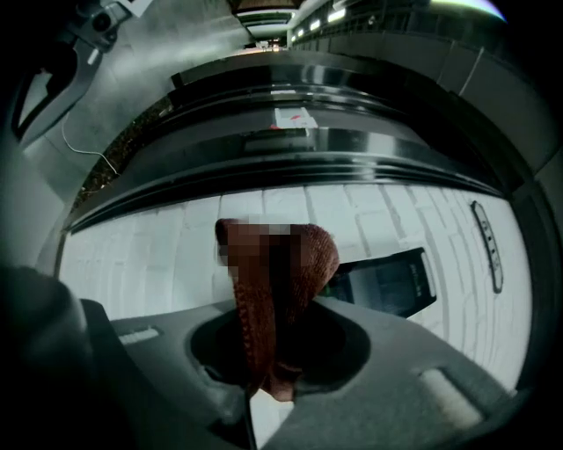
which one closer to camera, the keypad located at (387, 281) or the cloth located at (277, 264)? -> cloth
Estimate the camera's range to the spot at pixel (375, 242). Give it in cm. -> 15.0
Guess how far the spot at pixel (394, 191) is from the lens. Give it in cm. -> 18.2
Tell me how far into the scene the spot at pixel (340, 254) sits, measured from the camera. Give it in cm. -> 14.7
What's the distance to the spot at pixel (266, 311) from the camera position in cm? -> 6.3
Pick the nearer of the spot at pixel (296, 166) and the spot at pixel (302, 280). -> spot at pixel (302, 280)
Find the distance between the spot at pixel (278, 197) and the camera. Give it in cm. -> 18.3
Based on this photo, what's the distance between the cloth located at (277, 264) and the keypad located at (387, 281) in cm? -> 11.9
